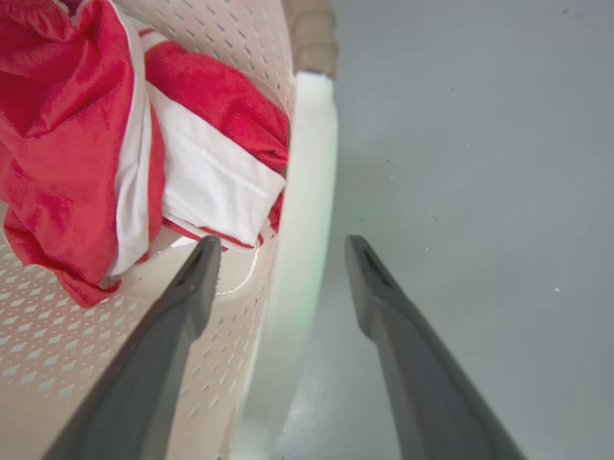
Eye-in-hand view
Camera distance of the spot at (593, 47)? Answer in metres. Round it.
Close to 0.21 metres.
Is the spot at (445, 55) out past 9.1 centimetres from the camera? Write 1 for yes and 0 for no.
1
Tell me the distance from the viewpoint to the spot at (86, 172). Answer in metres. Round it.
Its depth is about 0.18 metres.
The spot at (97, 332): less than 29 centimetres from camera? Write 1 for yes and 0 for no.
1
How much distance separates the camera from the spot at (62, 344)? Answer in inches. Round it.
Looks like 8 inches.
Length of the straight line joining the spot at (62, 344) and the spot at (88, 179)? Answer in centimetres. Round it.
Approximately 11 centimetres.
